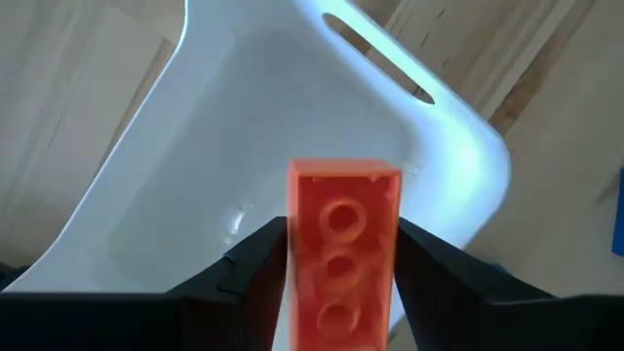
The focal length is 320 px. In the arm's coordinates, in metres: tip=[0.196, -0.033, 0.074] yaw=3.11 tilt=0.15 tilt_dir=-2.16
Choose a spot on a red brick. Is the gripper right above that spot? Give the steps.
Red brick: at (341, 255)
Spot straight below the gripper: (343, 233)
Gap right in the image ≈ -0.004 m
Gap up in the image ≈ 0.003 m
Image right, in the arm's axes = (cos(yaw), sin(yaw)) = (cos(3.11), sin(3.11)) = (-1.000, 0.032)
Image up, in the arm's axes = (-sin(yaw), cos(yaw)) = (-0.032, -1.000)
Move = gap right · image right + gap up · image up = -0.004 · (-1.000, 0.032) + 0.003 · (-0.032, -1.000) = (0.004, -0.003) m
Goal = tip + move = (0.196, -0.033) + (0.004, -0.003) = (0.200, -0.036) m
Distance to move = √(0.004² + (-0.003)²) = 0.005 m
Lined up (within 0.02 m)? 0.005 < 0.02, so yes
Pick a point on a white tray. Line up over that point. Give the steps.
White tray: at (293, 117)
Spot straight below the gripper: (343, 233)
Gap right in the image ≈ -0.015 m
Gap up in the image ≈ 0.037 m
Image right, in the arm's axes = (cos(yaw), sin(yaw)) = (cos(3.11), sin(3.11)) = (-1.000, 0.032)
Image up, in the arm's axes = (-sin(yaw), cos(yaw)) = (-0.032, -1.000)
Move = gap right · image right + gap up · image up = -0.015 · (-1.000, 0.032) + 0.037 · (-0.032, -1.000) = (0.014, -0.037) m
Goal = tip + move = (0.196, -0.033) + (0.014, -0.037) = (0.210, -0.070) m
Distance to move = √(0.014² + (-0.037)²) = 0.040 m
Already lined up (within 0.02 m)? 0.040 ≥ 0.02, so no
